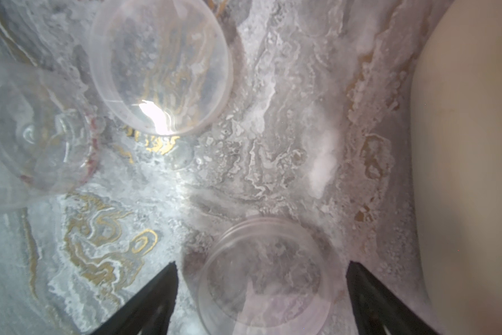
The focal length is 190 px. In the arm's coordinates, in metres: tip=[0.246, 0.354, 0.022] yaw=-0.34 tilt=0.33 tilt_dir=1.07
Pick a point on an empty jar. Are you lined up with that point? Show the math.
Empty jar: pixel (39, 137)
Where the gripper would land: (261, 264)
Gap right in the picture ≈ -0.106 m
Gap up in the picture ≈ 0.063 m
Picture right, in the arm's axes = (cos(yaw), sin(yaw)) = (cos(-0.34), sin(-0.34)) = (0.943, -0.333)
Picture up, in the arm's axes = (-sin(yaw), cos(yaw)) = (0.333, 0.943)
Move = gap right × picture right + gap up × picture up = -0.106 × (0.943, -0.333) + 0.063 × (0.333, 0.943) = (-0.079, 0.095) m
Goal = tip + move = (0.246, 0.354) + (-0.079, 0.095) = (0.167, 0.449) m
Distance to move = √((-0.079)² + 0.095²) = 0.124 m
Lined up (within 0.02 m)? 0.124 ≥ 0.02, so no
